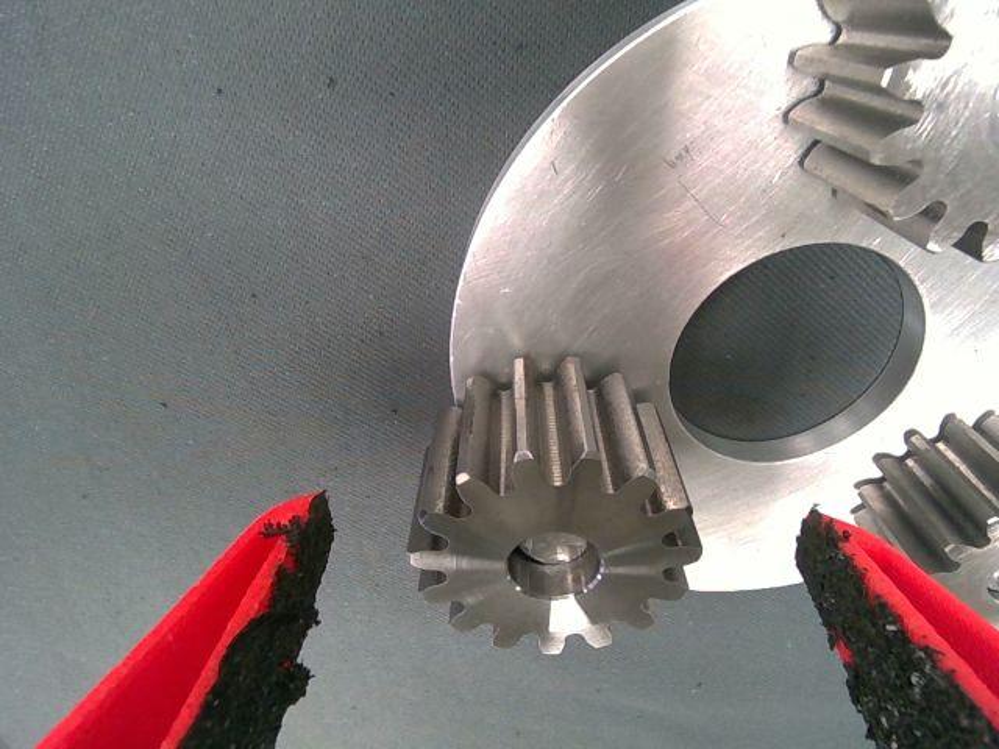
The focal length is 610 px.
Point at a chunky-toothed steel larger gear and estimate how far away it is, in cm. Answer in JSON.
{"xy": [553, 523], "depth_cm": 9.6}
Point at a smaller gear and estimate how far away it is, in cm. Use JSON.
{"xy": [934, 500], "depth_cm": 12.1}
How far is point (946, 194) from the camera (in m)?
0.079
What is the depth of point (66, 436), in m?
0.138
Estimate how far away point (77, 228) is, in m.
0.111
